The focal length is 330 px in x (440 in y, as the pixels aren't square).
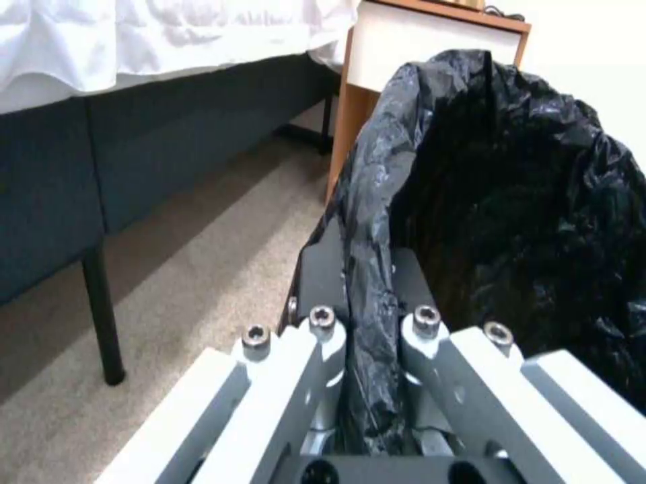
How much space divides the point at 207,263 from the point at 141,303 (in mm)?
146

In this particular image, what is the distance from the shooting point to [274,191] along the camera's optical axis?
991 mm

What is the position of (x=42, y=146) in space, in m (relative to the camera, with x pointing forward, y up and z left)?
(0.303, 0.067, 0.262)

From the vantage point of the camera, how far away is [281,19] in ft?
1.812

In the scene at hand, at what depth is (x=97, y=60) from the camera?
0.267 meters

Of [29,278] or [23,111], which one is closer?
[23,111]

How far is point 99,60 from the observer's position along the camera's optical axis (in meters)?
0.268

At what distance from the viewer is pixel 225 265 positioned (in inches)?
28.02

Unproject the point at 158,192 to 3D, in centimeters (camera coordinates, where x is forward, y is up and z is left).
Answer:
(45.7, 5.2, 23.0)

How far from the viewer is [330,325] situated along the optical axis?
0.298 ft

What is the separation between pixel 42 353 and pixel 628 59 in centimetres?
147.2

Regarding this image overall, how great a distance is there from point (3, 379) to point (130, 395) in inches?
6.86

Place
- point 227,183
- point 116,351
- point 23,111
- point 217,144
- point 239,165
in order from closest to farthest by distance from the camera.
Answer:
1. point 23,111
2. point 116,351
3. point 217,144
4. point 227,183
5. point 239,165

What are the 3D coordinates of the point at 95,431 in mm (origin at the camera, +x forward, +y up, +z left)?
(431, -190, 303)

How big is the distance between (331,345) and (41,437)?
1.691ft

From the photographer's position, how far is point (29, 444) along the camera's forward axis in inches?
16.08

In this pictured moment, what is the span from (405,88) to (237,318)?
530 millimetres

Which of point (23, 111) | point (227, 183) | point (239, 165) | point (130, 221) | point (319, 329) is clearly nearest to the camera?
point (319, 329)

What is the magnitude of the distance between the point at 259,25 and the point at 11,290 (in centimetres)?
40.0

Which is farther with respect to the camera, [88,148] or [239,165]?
[239,165]

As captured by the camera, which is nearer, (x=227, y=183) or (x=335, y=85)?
(x=227, y=183)

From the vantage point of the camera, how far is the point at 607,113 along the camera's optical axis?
984mm

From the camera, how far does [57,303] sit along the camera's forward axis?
1.867 feet
